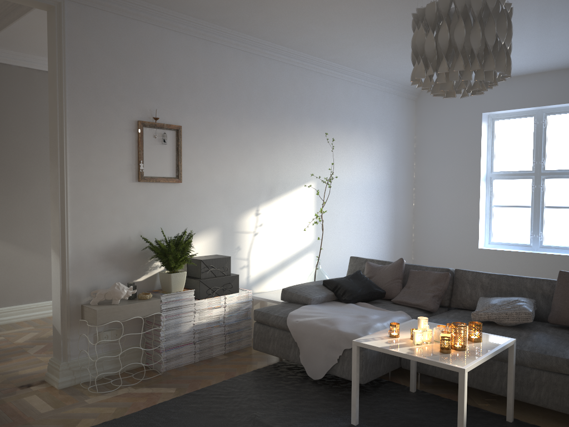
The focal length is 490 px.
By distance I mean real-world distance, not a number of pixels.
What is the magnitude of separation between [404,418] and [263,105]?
10.0 ft

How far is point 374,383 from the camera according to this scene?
3535mm

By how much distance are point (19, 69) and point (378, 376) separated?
15.2 feet

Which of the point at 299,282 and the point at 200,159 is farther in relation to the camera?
the point at 299,282

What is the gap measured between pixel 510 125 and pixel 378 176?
178 centimetres

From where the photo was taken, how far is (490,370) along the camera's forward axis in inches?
124

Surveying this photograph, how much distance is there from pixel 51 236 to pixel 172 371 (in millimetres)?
1332

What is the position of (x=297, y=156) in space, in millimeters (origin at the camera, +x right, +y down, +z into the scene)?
(136, -673, 5122)

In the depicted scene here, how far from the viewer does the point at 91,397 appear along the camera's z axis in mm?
3269

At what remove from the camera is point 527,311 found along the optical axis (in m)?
3.33

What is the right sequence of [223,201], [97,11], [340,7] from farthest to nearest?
[223,201]
[340,7]
[97,11]

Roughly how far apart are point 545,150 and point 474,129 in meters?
0.86

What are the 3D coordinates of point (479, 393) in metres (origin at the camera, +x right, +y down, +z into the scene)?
(1.33, 1.18, 3.37)

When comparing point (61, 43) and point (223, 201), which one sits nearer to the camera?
point (61, 43)

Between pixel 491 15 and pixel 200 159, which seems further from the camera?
pixel 200 159

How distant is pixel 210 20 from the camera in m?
4.07

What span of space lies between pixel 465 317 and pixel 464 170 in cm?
313

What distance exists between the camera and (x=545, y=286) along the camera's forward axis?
12.0 feet

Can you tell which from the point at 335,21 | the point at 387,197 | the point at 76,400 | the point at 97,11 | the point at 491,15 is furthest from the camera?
the point at 387,197

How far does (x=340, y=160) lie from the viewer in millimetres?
5662

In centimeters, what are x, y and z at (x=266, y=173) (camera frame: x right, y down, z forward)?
(-18, -47, 481)

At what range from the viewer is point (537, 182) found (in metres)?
5.98

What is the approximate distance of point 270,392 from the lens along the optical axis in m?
3.37
